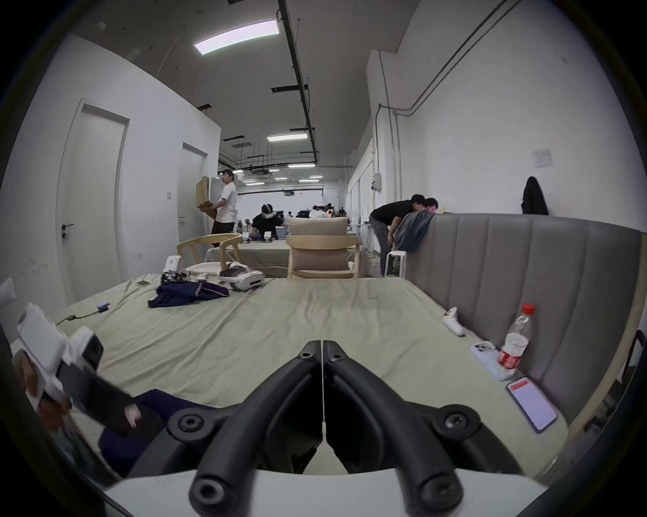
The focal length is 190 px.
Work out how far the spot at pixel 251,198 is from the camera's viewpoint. 7.19 metres
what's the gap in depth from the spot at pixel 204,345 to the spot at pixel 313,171 6.66 metres
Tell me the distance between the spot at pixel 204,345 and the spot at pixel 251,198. 7.71 metres
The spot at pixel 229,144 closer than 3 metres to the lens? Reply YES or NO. NO
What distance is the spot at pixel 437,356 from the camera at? 0.40 metres
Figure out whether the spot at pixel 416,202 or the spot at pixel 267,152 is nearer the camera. The spot at pixel 416,202
